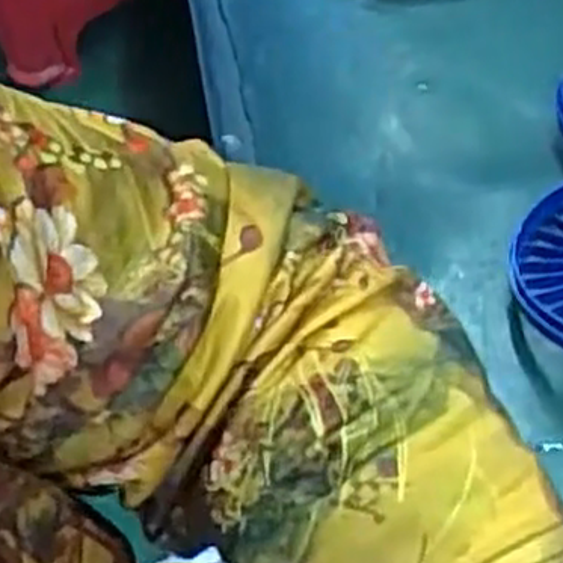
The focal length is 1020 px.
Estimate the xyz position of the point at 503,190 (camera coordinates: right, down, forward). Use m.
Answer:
(0.083, -0.034, 0.375)

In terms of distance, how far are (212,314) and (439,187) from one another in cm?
16.4

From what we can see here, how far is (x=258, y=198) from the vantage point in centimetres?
27.8

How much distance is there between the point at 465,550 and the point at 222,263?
0.09 metres

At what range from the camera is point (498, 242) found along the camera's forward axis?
14.19 inches

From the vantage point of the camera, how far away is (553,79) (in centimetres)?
40.0

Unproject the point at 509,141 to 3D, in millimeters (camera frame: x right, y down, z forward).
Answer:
(88, -54, 390)

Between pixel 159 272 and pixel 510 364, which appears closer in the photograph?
pixel 159 272

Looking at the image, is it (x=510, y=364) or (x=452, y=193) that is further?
(x=452, y=193)

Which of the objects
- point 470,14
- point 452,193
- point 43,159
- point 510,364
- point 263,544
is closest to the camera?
point 43,159

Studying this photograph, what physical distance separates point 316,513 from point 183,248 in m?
0.07

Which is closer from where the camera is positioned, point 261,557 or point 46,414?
point 46,414

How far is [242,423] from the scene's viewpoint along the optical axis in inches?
10.21

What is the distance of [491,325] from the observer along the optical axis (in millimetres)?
346

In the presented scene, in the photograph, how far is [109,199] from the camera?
239 mm

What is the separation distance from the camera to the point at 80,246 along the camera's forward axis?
0.23m

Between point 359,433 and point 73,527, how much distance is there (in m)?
0.07

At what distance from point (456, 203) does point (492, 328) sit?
0.06 meters

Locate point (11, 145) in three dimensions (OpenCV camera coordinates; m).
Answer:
(-0.058, -0.029, 0.225)

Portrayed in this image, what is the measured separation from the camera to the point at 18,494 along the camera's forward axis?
0.23 metres

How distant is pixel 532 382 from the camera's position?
32.9 cm

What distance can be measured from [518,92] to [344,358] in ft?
0.64

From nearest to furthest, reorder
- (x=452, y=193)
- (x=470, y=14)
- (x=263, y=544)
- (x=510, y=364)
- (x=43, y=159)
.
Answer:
(x=43, y=159)
(x=263, y=544)
(x=510, y=364)
(x=452, y=193)
(x=470, y=14)
